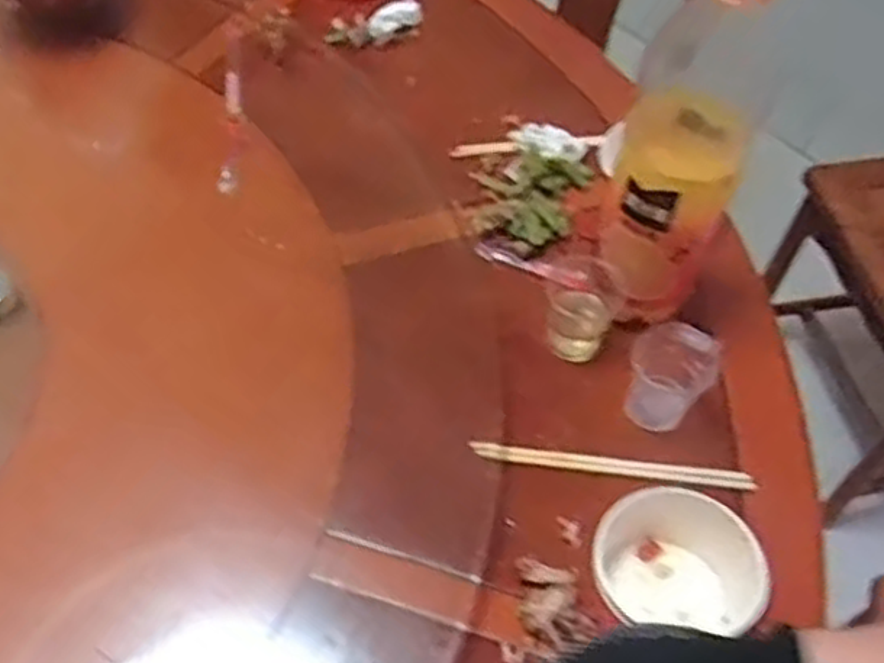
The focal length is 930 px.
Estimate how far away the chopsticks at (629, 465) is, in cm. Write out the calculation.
Opposite edges: (473, 451), (755, 484)
Real size: about 23.2 cm
Size in the image = sqrt((755 - 473)^2 + (484 - 451)^2) = 284 px
Distance from the camera = focal length * real size / size in the image = 930 * 23.2 / 284 = 76.0 cm
